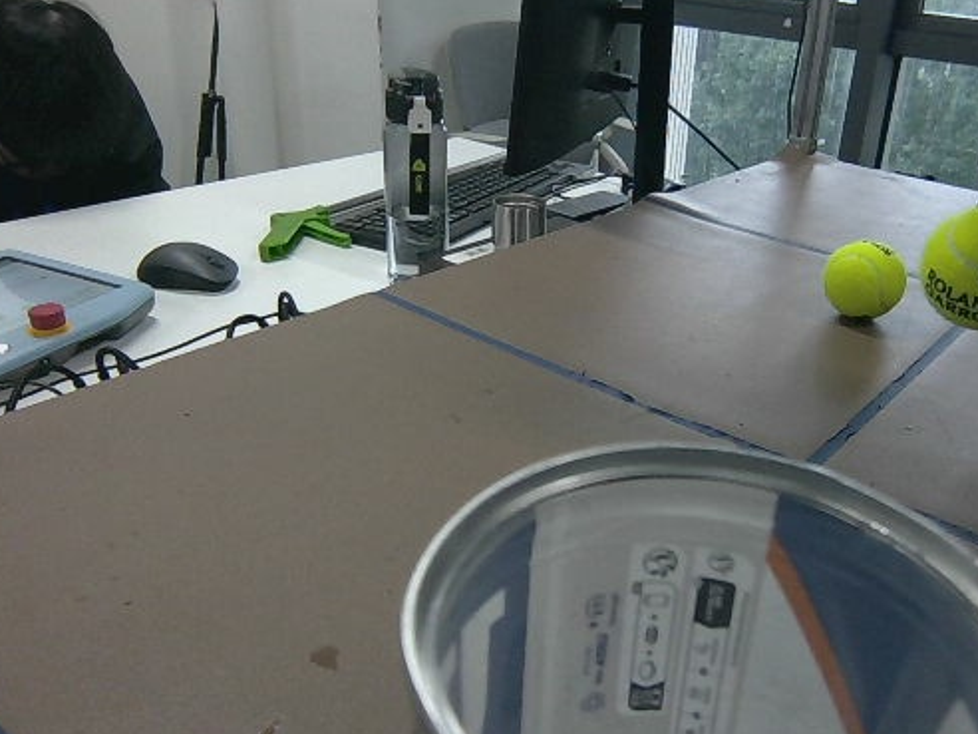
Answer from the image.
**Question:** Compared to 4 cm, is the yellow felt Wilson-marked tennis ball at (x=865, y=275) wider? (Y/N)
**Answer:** Y

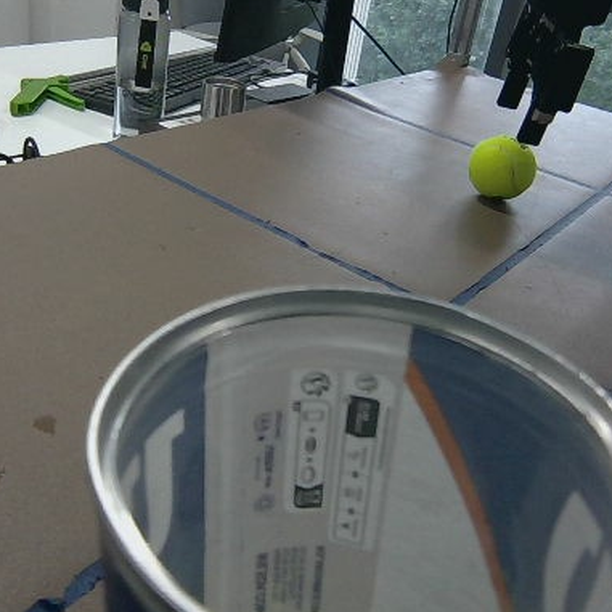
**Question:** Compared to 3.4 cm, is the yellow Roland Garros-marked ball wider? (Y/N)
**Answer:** Y

